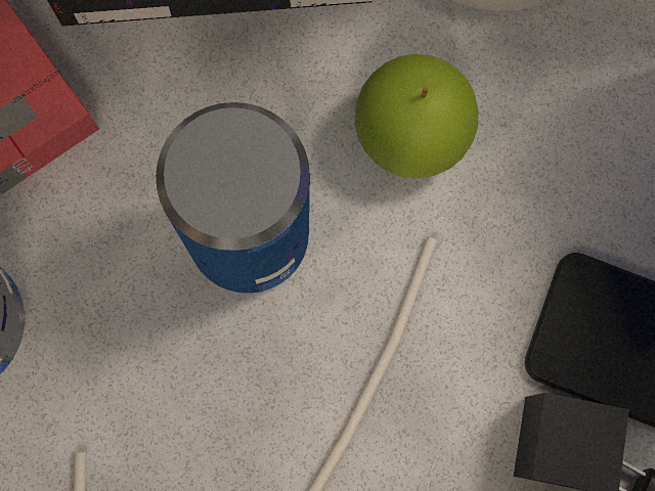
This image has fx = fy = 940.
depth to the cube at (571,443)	45.9 cm
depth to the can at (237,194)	39.9 cm
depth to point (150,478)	49.2 cm
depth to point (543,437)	45.9 cm
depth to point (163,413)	49.9 cm
